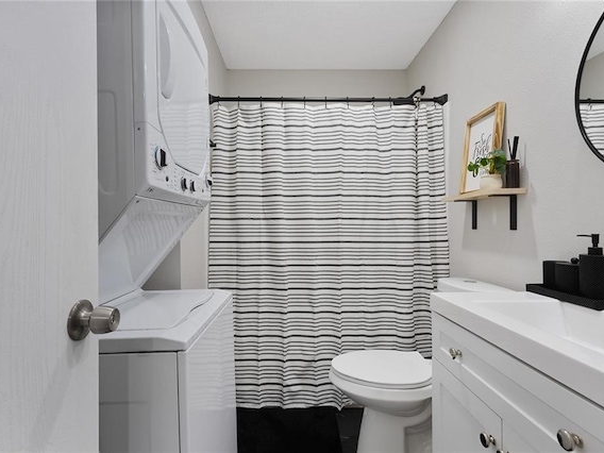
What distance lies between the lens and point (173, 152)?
1.20 meters

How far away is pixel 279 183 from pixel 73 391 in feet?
6.07

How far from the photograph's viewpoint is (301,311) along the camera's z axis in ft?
7.83

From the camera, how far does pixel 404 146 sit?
2.42 meters

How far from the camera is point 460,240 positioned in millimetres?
2303

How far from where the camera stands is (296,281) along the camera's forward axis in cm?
238

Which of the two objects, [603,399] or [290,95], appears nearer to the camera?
[603,399]

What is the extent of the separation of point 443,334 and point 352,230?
1.14m

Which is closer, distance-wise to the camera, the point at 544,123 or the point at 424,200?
the point at 544,123

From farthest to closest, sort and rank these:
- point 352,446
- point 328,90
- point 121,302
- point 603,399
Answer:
point 328,90, point 352,446, point 121,302, point 603,399

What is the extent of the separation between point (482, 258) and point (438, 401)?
939 millimetres

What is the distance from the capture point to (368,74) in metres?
3.34

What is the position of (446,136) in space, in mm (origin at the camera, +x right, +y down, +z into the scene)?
(915, -571, 2477)

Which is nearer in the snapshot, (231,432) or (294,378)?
(231,432)

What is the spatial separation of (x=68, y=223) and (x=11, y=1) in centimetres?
29

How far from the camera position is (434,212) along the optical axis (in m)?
2.45

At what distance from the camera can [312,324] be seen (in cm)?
239

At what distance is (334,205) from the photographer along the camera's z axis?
93.5 inches

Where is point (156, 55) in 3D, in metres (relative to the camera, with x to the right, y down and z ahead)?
(-0.41, -0.48, 1.10)

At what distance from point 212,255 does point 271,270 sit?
368mm

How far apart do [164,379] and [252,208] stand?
1416 millimetres

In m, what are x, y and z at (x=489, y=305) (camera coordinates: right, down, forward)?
(0.60, 0.25, 1.24)

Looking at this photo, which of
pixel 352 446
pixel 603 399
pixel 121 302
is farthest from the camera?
pixel 352 446
